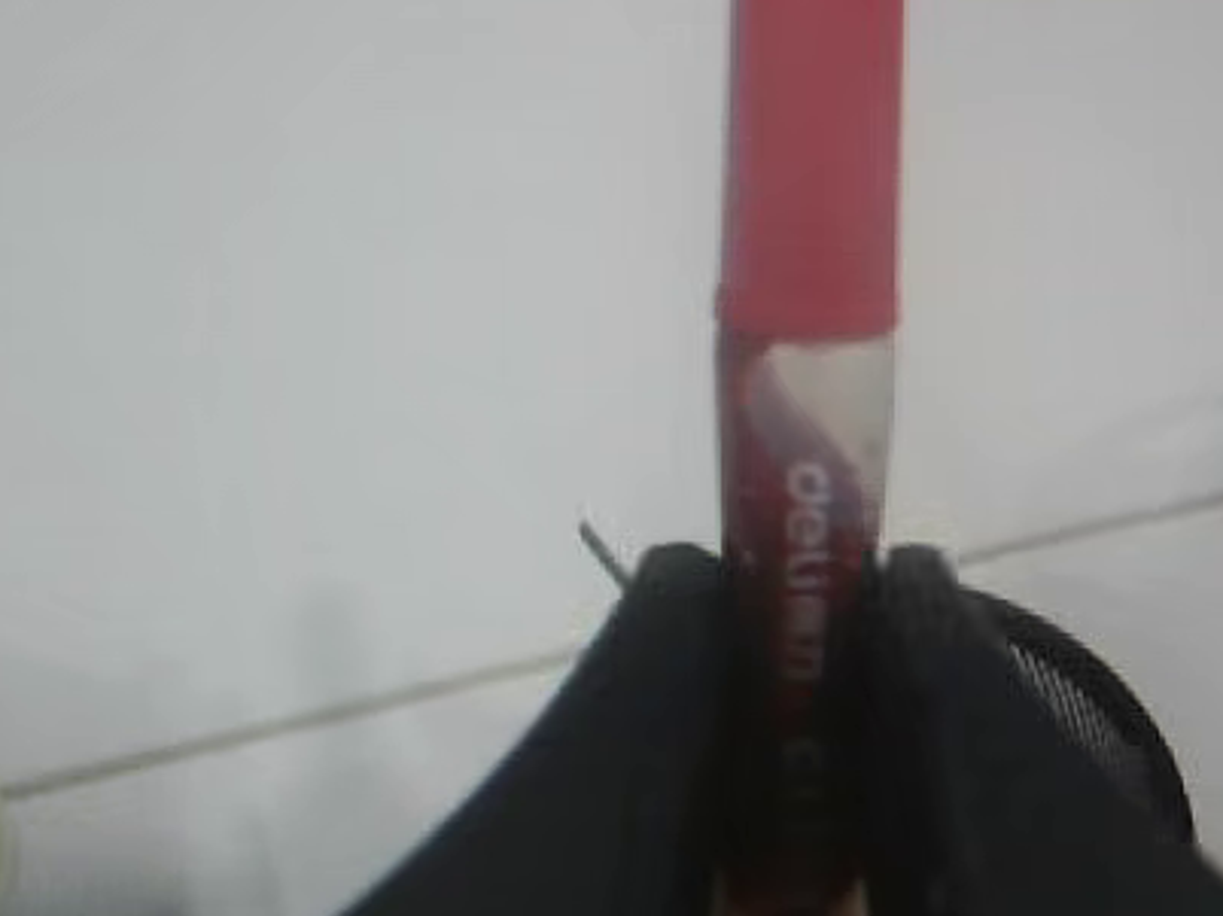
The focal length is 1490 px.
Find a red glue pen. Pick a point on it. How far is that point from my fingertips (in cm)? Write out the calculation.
Where the fingertips would meet: at (793, 652), depth ≈ 12.0 cm
Red glue pen: at (807, 299), depth ≈ 10.5 cm
Forward = object depth - fingertip depth = 10.5 - 12.0 = -1.5 cm
Right of the fingertips ≈ 0.1 cm
Down from the fingertips ≈ -2.9 cm
Distance = √(forward² + right² + down²) = √((-1.5)² + 0.1² + (-2.9)²) = 3.3 cm
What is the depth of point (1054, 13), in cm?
64.3
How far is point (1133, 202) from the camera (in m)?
0.54
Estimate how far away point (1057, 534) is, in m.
0.42
